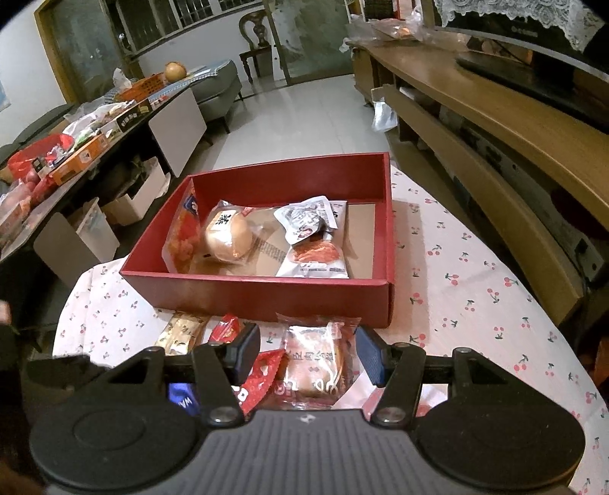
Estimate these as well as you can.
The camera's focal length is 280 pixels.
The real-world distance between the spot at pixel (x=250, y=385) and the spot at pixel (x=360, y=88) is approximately 147.4 centimetres.
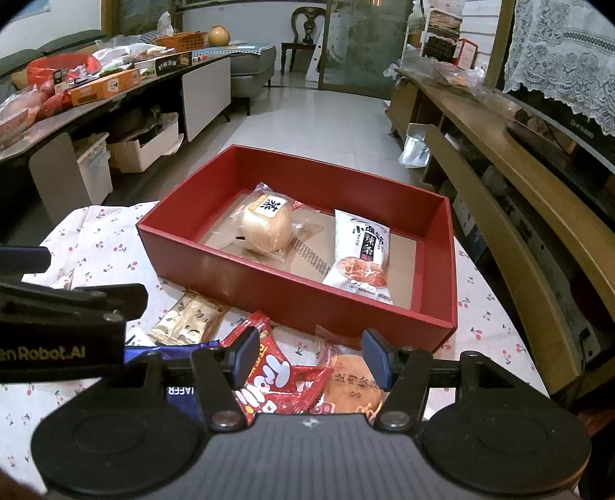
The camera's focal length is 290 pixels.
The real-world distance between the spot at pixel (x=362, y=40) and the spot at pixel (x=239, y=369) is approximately 274.6 centimetres.
